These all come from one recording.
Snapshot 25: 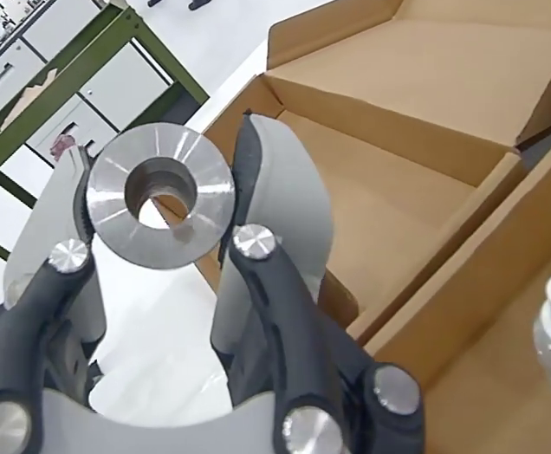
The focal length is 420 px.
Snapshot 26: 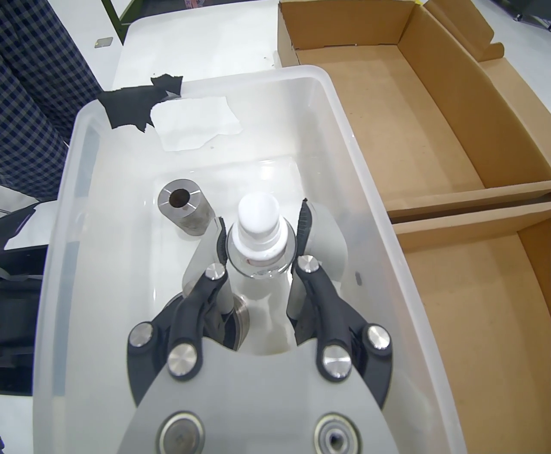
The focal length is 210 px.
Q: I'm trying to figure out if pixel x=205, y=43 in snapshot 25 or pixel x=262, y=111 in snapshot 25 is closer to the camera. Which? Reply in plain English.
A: Between pixel x=205, y=43 in snapshot 25 and pixel x=262, y=111 in snapshot 25, the one that comes first in depth is pixel x=262, y=111 in snapshot 25.
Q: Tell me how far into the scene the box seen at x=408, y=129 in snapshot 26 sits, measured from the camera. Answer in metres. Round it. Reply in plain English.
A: From the lens, the box seen at x=408, y=129 in snapshot 26 is about 0.25 m away.
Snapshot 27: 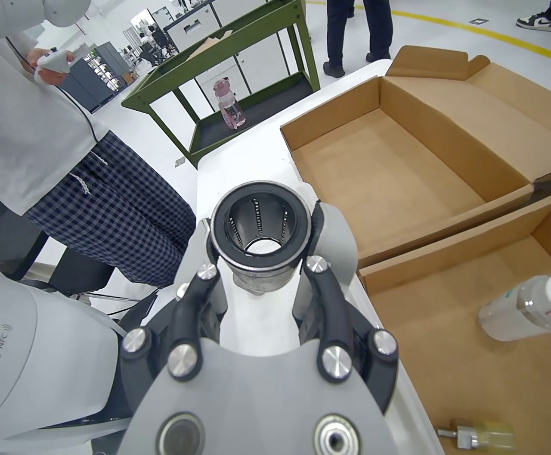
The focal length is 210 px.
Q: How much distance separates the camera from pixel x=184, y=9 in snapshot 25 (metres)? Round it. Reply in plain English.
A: In camera coordinates, pixel x=184, y=9 in snapshot 25 has a depth of 3.20 m.
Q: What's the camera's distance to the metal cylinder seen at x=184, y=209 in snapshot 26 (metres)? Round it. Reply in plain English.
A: The camera sees the metal cylinder seen at x=184, y=209 in snapshot 26 at a depth of 0.17 m.
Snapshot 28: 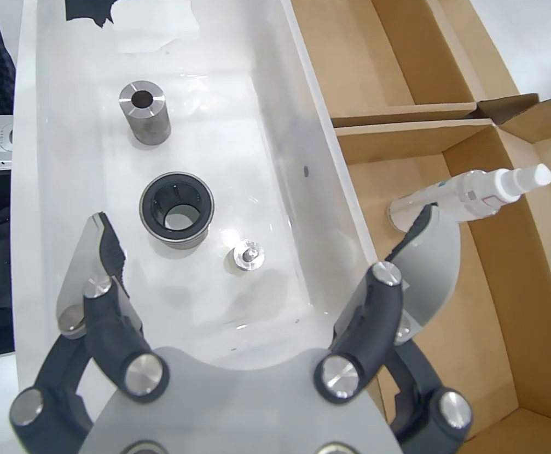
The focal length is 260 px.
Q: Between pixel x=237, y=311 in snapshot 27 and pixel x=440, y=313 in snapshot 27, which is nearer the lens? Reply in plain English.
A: Checking pixel x=440, y=313 in snapshot 27 against pixel x=237, y=311 in snapshot 27, the one with less depth is pixel x=440, y=313 in snapshot 27.
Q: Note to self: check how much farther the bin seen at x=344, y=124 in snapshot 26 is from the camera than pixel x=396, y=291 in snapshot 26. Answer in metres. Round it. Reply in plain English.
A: Depth-wise, the bin seen at x=344, y=124 in snapshot 26 exceeds pixel x=396, y=291 in snapshot 26 by 0.04 m.
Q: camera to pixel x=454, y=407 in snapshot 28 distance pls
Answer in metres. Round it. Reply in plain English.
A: Measured from the camera, pixel x=454, y=407 in snapshot 28 is 0.07 m away.
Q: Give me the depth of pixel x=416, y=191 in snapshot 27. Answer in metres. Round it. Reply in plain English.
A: Pixel x=416, y=191 in snapshot 27 lies at roughly 0.29 m from the camera.
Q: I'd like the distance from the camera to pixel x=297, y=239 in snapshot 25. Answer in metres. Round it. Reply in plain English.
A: The distance from the camera to pixel x=297, y=239 in snapshot 25 is 0.10 m.
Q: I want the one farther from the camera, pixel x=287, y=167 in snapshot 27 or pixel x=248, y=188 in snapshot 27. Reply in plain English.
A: Looking at pixel x=287, y=167 in snapshot 27 and pixel x=248, y=188 in snapshot 27, the one further back is pixel x=287, y=167 in snapshot 27.
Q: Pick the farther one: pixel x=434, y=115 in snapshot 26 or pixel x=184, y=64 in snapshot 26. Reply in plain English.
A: Ranking pixel x=434, y=115 in snapshot 26 and pixel x=184, y=64 in snapshot 26 by depth, the farther comes out as pixel x=184, y=64 in snapshot 26.
